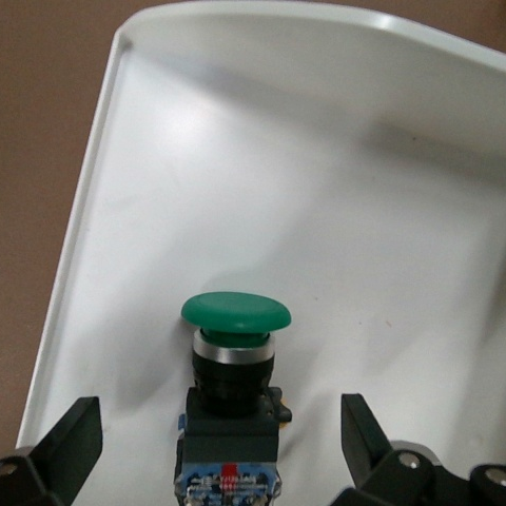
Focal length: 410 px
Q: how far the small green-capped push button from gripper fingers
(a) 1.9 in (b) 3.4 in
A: a
